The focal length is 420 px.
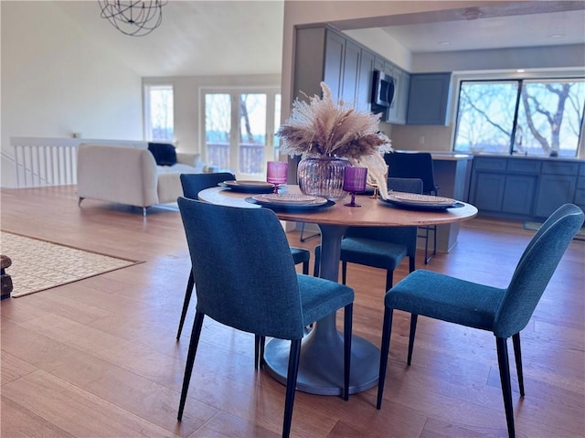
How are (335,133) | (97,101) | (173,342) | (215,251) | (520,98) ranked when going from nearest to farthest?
1. (215,251)
2. (335,133)
3. (173,342)
4. (520,98)
5. (97,101)

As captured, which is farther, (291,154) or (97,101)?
(97,101)

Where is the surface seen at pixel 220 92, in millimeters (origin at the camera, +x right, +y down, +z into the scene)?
(-1469, -2582, 8680)

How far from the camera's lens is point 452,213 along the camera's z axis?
5.06 feet

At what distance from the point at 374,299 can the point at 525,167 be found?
165 inches

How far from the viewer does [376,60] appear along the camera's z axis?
533cm

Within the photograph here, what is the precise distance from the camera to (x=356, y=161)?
1.75 metres

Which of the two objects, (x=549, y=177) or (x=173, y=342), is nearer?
(x=173, y=342)

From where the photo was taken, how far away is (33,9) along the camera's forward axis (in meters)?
7.00

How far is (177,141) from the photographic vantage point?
914 centimetres

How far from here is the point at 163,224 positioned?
469 cm

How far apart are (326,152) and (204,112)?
7675mm

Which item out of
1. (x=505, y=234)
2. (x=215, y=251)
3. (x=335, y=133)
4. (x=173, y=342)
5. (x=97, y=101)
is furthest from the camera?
(x=97, y=101)

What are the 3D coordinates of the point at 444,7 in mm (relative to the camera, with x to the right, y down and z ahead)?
(1279, -1775, 3564)

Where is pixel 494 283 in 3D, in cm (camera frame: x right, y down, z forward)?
(150, 47, 314)

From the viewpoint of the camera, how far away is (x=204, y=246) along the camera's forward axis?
51.8 inches

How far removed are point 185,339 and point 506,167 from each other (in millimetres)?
5306

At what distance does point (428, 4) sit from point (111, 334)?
3.51 m

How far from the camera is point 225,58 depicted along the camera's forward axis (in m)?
7.84

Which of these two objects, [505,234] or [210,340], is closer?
[210,340]

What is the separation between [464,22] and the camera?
489 cm

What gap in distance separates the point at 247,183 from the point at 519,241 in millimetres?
3731

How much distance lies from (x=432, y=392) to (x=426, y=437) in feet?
0.98
